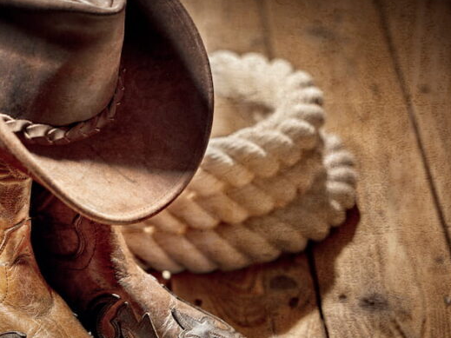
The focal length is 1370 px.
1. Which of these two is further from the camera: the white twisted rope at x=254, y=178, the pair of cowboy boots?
the white twisted rope
